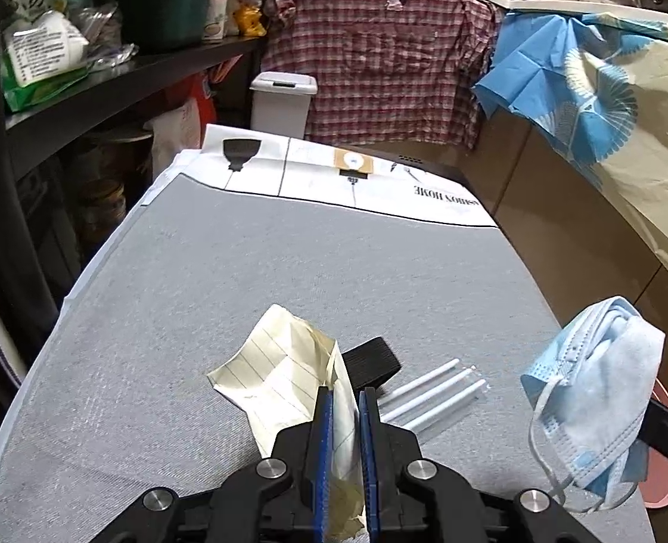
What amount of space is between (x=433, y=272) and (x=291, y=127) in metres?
0.856

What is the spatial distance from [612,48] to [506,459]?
0.840m

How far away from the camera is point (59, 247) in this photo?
415mm

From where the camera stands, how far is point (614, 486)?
10.7 centimetres

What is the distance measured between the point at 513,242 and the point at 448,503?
1037 millimetres

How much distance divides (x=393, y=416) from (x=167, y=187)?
0.342 metres

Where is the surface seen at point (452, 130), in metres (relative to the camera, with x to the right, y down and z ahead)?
(0.425, -0.524, 1.225)

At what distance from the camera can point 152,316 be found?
9.97 inches

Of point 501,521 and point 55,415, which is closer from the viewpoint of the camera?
point 501,521

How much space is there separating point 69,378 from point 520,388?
339 millimetres

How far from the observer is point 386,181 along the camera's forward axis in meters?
0.509

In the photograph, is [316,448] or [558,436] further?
[558,436]

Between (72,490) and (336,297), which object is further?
(336,297)

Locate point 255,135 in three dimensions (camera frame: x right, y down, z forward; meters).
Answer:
(-0.114, -0.200, 0.501)

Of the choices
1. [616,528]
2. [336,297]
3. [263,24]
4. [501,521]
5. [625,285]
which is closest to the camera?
[501,521]

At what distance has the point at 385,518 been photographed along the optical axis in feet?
0.193

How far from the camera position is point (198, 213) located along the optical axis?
0.371 m

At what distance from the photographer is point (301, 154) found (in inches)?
19.72

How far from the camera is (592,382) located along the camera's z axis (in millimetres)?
125

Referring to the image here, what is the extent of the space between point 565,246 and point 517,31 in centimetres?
75.3

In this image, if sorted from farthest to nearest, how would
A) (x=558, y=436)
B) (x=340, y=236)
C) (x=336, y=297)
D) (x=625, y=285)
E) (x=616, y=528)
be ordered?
(x=625, y=285) → (x=340, y=236) → (x=336, y=297) → (x=616, y=528) → (x=558, y=436)

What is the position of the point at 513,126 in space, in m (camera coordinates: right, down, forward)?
(0.548, -0.464, 0.979)

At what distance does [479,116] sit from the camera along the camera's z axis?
3.824 ft
